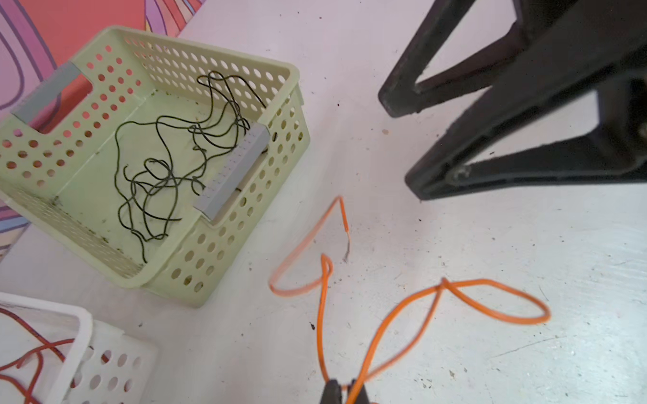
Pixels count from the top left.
- deeper of the spot at column 445, row 310 and the spot at column 188, row 155: the spot at column 188, row 155
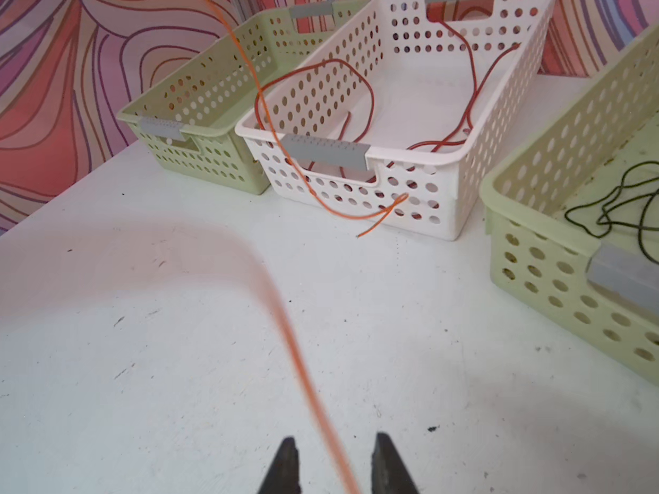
- deeper of the spot at column 338, row 436 and the spot at column 380, row 159: the spot at column 380, row 159
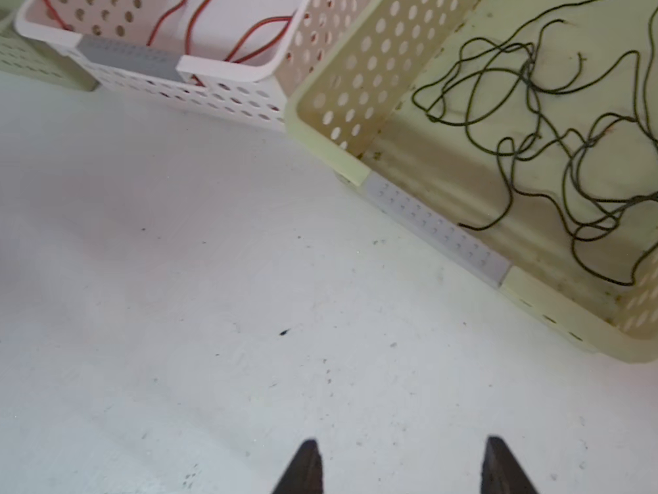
- deeper of the spot at column 478, row 113 and the spot at column 82, row 258: the spot at column 82, row 258
